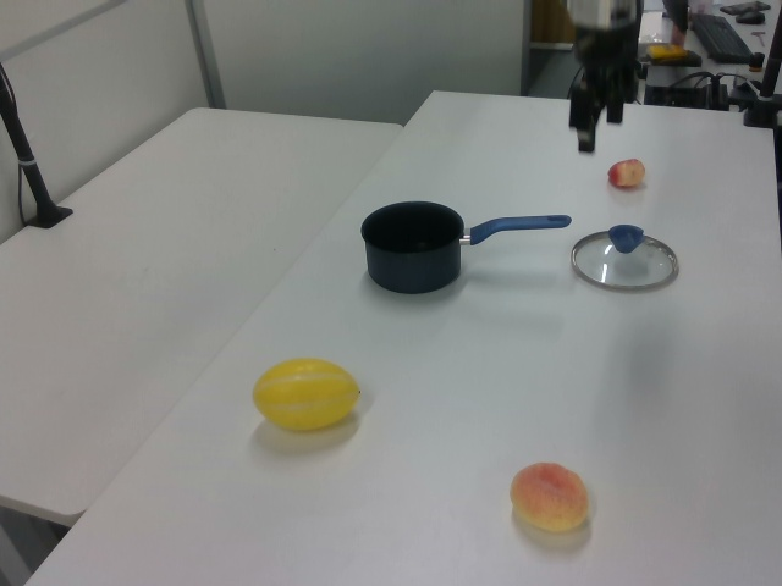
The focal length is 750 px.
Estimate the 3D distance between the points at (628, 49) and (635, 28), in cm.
2.6
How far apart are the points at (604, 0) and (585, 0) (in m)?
0.022
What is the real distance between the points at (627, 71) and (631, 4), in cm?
14.7
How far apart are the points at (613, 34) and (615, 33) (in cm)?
0.2
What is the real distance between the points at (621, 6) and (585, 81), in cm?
9.8
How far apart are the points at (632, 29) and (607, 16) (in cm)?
4.6
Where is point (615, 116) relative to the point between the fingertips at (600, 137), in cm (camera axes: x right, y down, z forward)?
2.6, -3.3, 1.8
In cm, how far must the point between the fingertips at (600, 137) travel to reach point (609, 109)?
4.9
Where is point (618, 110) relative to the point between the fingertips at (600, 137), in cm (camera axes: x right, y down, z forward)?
2.8, -3.9, 0.9
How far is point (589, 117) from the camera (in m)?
0.939
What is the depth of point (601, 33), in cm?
90.0
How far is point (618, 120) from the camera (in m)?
1.042
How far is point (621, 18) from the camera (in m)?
0.881
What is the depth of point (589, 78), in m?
0.944
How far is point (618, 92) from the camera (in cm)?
100.9
